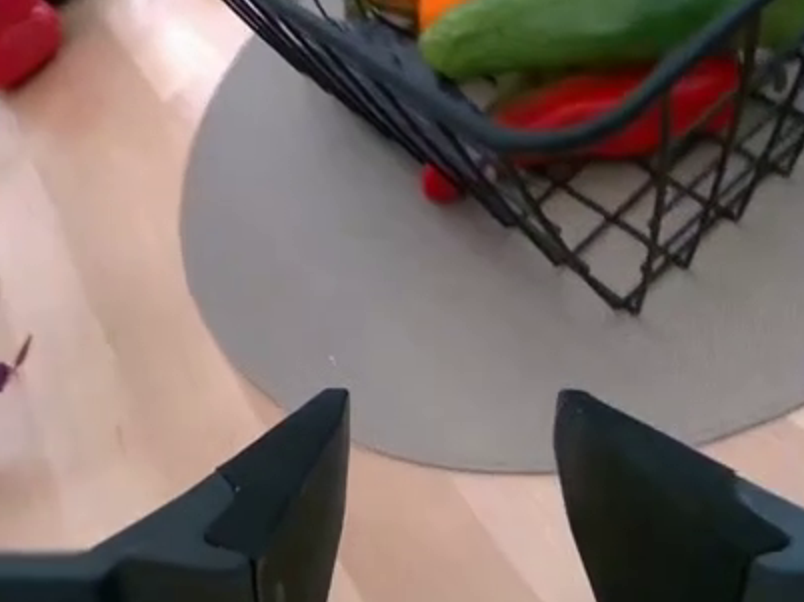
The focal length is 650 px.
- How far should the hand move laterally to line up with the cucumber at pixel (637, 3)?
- Right by 7.5 cm
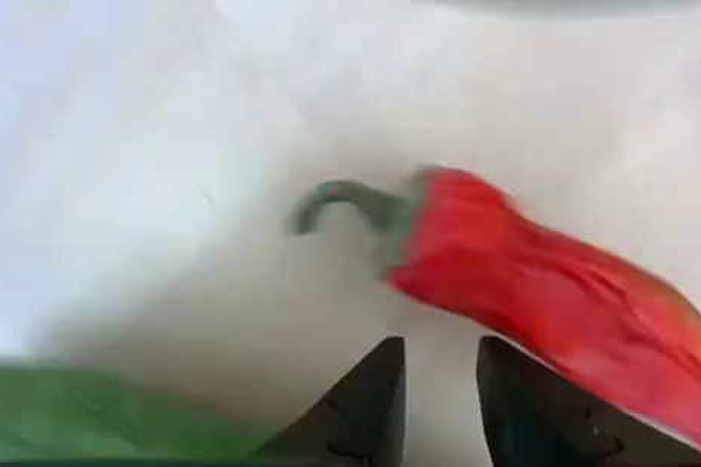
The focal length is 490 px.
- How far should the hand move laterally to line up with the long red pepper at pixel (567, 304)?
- Right by 3.6 cm
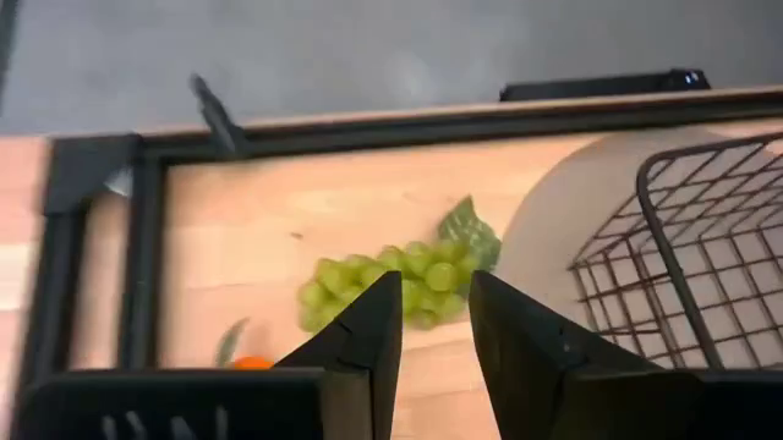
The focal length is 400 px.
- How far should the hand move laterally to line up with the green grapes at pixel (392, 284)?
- Left by 1.1 cm
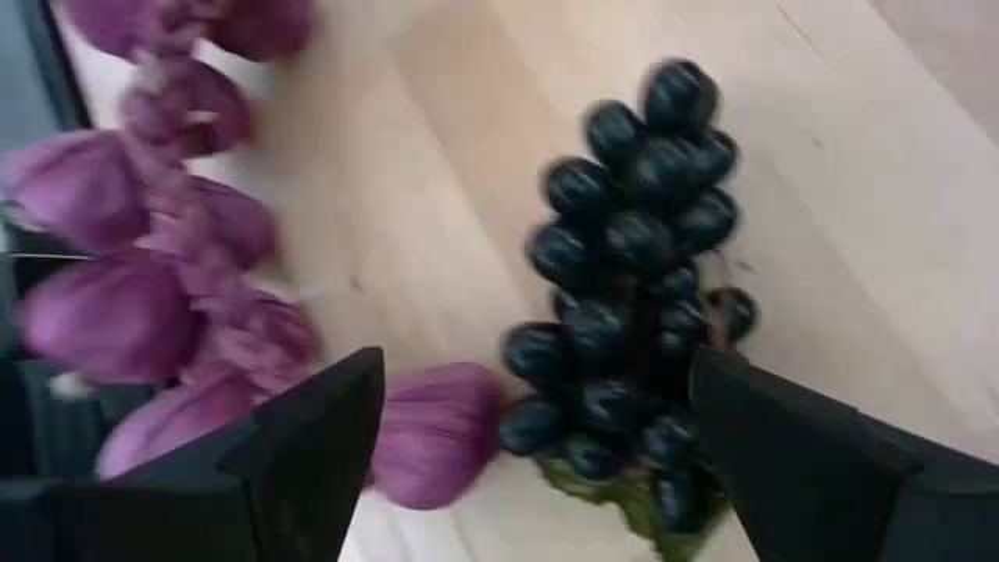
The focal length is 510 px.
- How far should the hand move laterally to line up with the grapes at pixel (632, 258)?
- Right by 2.1 cm
